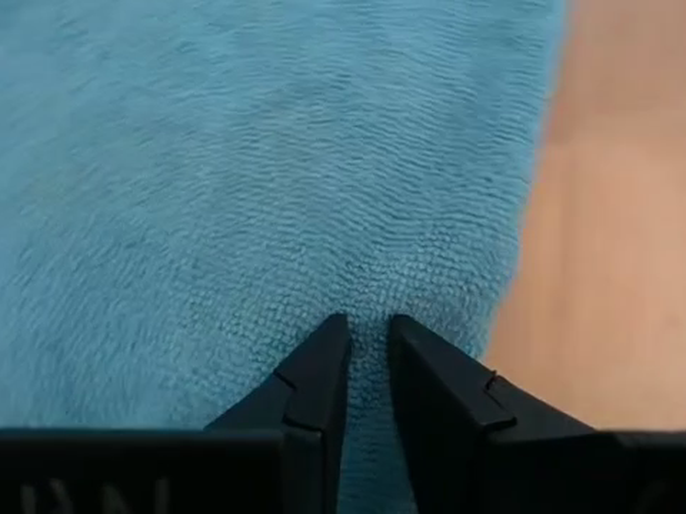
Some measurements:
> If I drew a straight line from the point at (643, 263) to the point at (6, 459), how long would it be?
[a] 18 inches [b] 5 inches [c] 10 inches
b
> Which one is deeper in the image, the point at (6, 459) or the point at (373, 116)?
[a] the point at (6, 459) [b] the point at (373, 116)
b
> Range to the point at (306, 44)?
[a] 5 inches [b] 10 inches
a
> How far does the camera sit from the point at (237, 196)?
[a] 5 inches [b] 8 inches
a
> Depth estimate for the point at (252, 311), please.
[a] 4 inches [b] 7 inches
a
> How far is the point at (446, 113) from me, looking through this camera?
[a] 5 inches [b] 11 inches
a
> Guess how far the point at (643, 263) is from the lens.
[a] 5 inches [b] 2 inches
a
